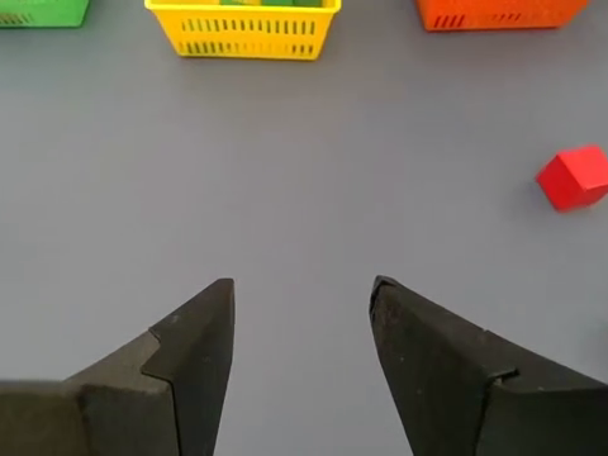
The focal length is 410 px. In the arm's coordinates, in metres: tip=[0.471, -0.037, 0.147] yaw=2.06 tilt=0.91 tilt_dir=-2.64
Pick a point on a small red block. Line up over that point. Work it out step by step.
Small red block: pixel (579, 177)
Spot straight below the gripper: (290, 400)
Gap right in the picture ≈ 0.187 m
Gap up in the picture ≈ 0.124 m
Picture right, in the arm's axes = (cos(yaw), sin(yaw)) = (cos(2.06), sin(2.06)) = (-0.470, 0.883)
Picture up, in the arm's axes = (-sin(yaw), cos(yaw)) = (-0.883, -0.470)
Move = gap right × picture right + gap up × picture up = 0.187 × (-0.470, 0.883) + 0.124 × (-0.883, -0.470) = (-0.197, 0.107) m
New position = tip + move = (0.471, -0.037) + (-0.197, 0.107) = (0.274, 0.070) m
Length of the move = √((-0.197)² + 0.107²) = 0.224 m
Lined up to begin with (within 0.02 m)? 0.224 ≥ 0.02, so no
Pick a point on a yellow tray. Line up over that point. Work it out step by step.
Yellow tray: pixel (213, 29)
Spot straight below the gripper: (290, 400)
Gap right in the picture ≈ -0.054 m
Gap up in the picture ≈ 0.272 m
Picture right, in the arm's axes = (cos(yaw), sin(yaw)) = (cos(2.06), sin(2.06)) = (-0.470, 0.883)
Picture up, in the arm's axes = (-sin(yaw), cos(yaw)) = (-0.883, -0.470)
Move = gap right × picture right + gap up × picture up = -0.054 × (-0.470, 0.883) + 0.272 × (-0.883, -0.470) = (-0.215, -0.176) m
New position = tip + move = (0.471, -0.037) + (-0.215, -0.176) = (0.256, -0.213) m
Length of the move = √((-0.215)² + (-0.176)²) = 0.278 m
Lined up to begin with (within 0.02 m)? 0.278 ≥ 0.02, so no
